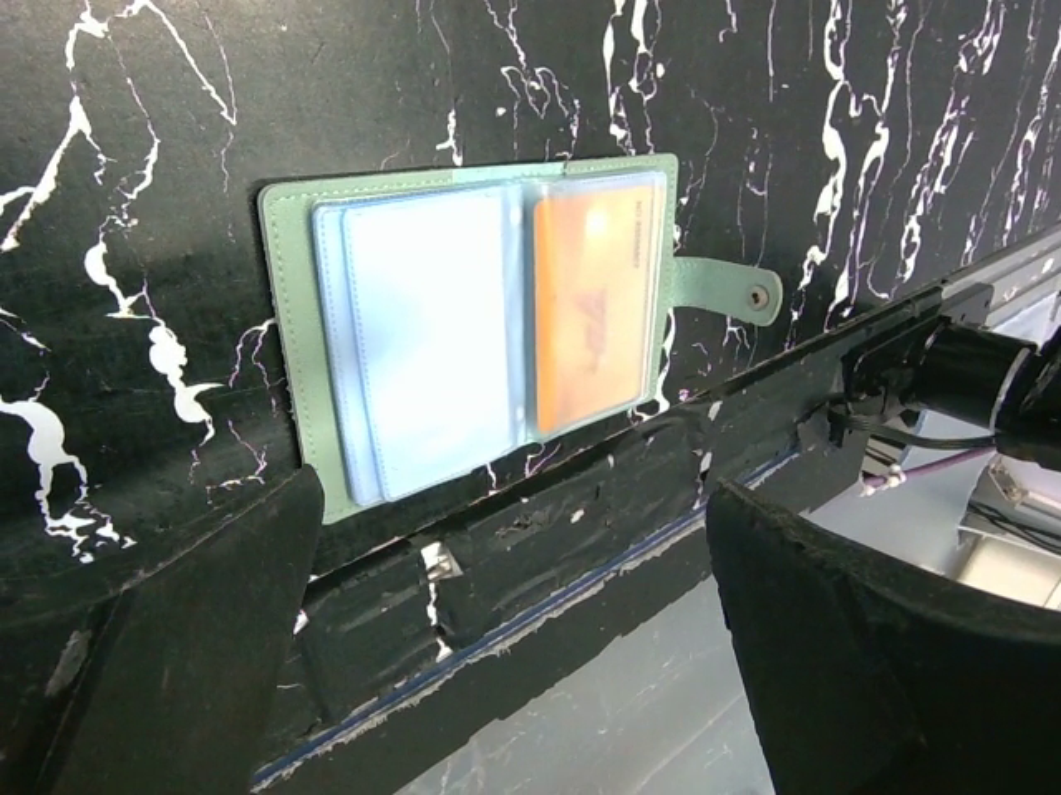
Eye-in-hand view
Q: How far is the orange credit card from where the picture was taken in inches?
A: 9.0
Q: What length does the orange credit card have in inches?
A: 3.4
